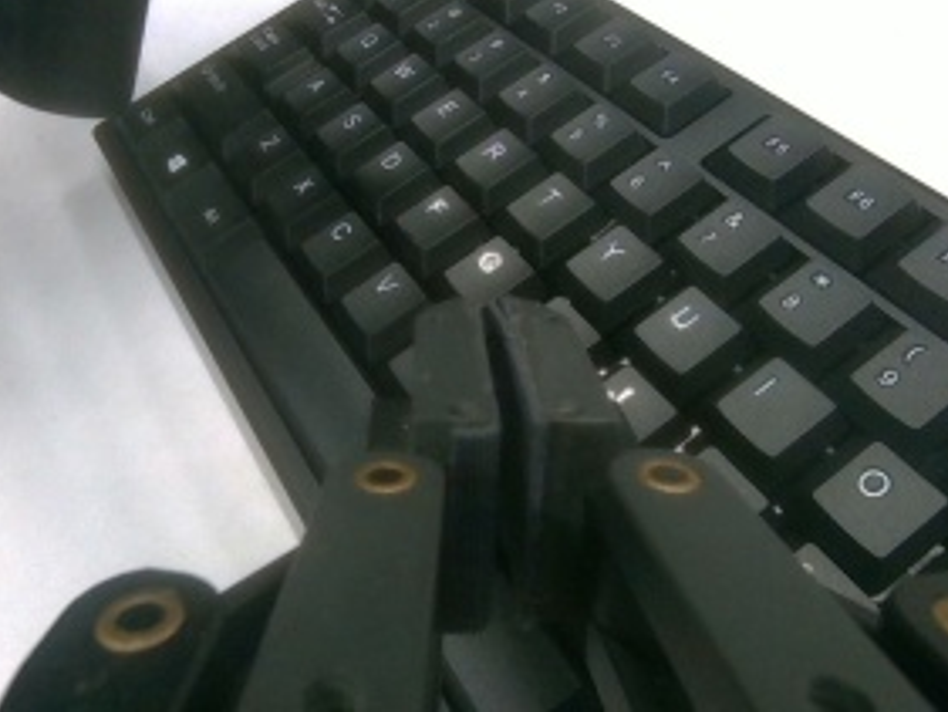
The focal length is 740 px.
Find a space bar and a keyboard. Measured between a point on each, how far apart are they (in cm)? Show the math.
Space bar: pixel (315, 382), depth ≈ 14.2 cm
Keyboard: pixel (460, 136), depth ≈ 16.6 cm
Difference across the image ≈ 6.1 cm
Depth difference = 16.6 - 14.2 = 2.4 cm
Straight-line distance = √(difference across the image² + depth difference²) = √(6.1² + 2.4²) = 6.6 cm
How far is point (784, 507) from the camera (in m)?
0.112
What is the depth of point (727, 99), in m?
0.158
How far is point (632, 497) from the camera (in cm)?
6.2
